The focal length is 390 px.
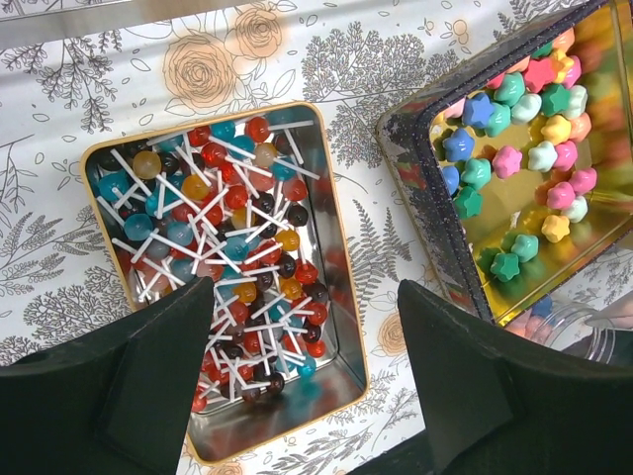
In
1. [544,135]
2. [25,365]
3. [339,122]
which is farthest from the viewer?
[544,135]

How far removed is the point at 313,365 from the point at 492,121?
0.214 m

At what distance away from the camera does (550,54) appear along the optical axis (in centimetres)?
27.5

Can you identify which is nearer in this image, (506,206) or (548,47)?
(548,47)

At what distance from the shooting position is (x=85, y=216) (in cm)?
21.3

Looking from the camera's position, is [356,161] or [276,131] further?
[356,161]

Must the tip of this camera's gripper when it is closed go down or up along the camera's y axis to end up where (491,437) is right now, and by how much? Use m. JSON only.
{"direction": "down", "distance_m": 0.020}

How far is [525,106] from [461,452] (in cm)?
26.3

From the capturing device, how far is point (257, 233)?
0.229m

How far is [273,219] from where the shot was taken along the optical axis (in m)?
0.232

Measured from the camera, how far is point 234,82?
22.2cm

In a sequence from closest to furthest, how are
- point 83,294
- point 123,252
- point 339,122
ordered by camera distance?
point 123,252
point 83,294
point 339,122

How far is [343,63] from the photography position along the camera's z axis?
242mm

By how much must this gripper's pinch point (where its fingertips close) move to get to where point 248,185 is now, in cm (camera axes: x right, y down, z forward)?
(-3.3, -5.0, 7.4)

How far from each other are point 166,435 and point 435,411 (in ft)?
0.242

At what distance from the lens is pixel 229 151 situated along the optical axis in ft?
0.704

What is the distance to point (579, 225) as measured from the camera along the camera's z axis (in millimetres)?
328

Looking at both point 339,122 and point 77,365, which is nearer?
point 77,365

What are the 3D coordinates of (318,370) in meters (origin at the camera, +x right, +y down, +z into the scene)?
(0.008, 0.098, 0.294)

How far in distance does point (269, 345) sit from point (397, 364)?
12.5 cm

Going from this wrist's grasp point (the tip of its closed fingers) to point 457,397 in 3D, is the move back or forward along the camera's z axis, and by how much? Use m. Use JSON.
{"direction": "back", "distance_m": 0.058}

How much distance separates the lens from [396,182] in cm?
27.6

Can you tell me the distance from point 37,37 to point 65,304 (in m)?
0.140

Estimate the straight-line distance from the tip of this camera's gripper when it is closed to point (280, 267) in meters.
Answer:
0.099

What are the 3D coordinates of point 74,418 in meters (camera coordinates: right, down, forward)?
(-0.038, 0.029, 0.063)

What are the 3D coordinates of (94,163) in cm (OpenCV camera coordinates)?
(-10.8, -3.9, 19.4)

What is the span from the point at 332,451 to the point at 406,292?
0.800ft
